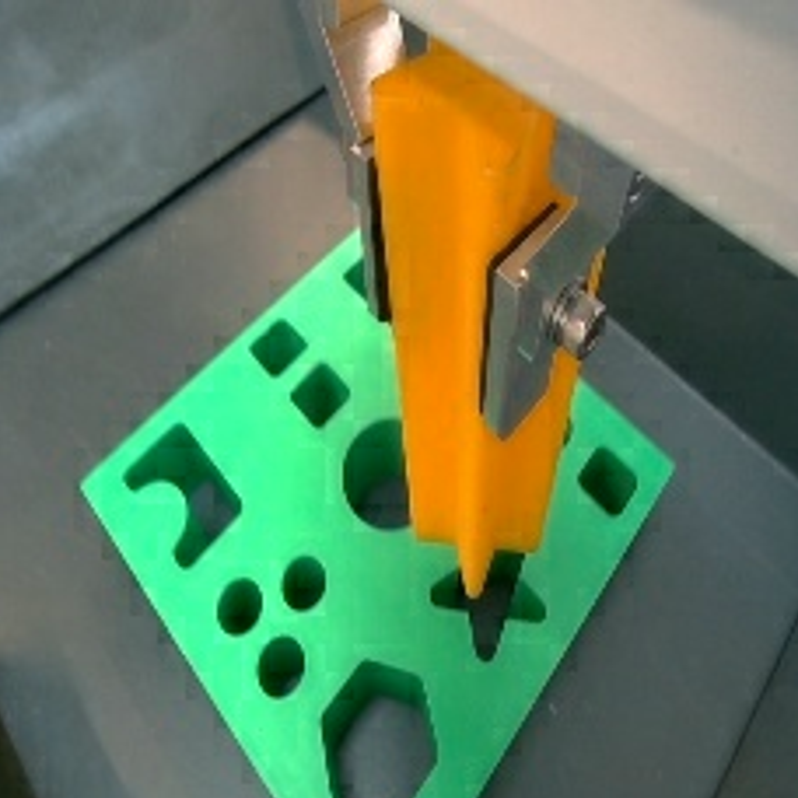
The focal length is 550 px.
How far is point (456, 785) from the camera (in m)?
0.23
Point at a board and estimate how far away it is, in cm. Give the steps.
Location: (239, 526)
Endpoints: (133, 434), (540, 688)
Span in pixels = sqrt((540 - 133)^2 + (688 - 434)^2) = 480 px
True span: about 23.8 cm
Depth = focal length * true span / span in pixels = 550 * 23.8 / 480 = 27.3 cm
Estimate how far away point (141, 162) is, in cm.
44.1
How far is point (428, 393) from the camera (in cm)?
16.5
